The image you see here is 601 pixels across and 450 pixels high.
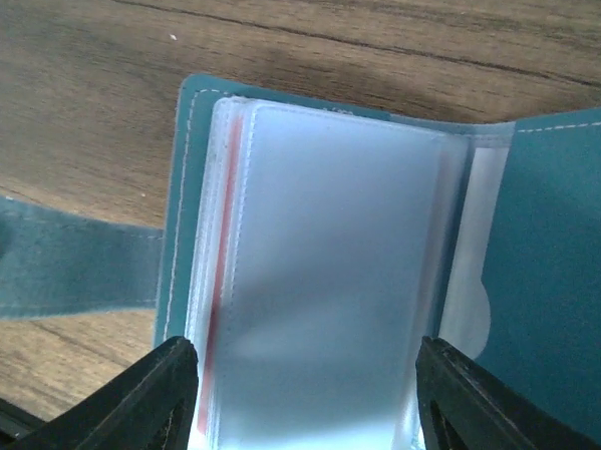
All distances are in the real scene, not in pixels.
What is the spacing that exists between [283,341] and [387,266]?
3.6 cm

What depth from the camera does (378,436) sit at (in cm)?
11.4

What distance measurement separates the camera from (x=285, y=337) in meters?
0.11

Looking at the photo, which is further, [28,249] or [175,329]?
[175,329]

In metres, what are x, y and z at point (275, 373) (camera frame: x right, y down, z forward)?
(-0.007, 0.041, 0.109)

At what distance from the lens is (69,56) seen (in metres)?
0.15

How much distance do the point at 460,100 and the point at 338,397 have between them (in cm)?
9.3

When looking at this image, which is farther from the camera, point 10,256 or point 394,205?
point 394,205

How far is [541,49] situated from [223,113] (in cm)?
9.0

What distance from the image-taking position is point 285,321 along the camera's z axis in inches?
4.27

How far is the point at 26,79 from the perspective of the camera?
16.1 cm

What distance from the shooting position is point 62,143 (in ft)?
0.52

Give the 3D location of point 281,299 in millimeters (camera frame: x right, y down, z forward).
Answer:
(-5, 20, 108)

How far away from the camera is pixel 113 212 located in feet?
0.50

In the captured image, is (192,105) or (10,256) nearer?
(10,256)

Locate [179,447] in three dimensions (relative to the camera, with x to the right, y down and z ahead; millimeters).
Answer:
(-27, 50, 87)

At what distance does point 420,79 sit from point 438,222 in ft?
0.15

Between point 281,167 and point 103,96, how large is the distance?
0.298 ft

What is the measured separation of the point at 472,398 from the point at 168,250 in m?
0.08

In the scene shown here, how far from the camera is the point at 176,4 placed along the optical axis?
13.8 cm

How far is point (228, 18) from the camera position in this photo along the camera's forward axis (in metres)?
0.13
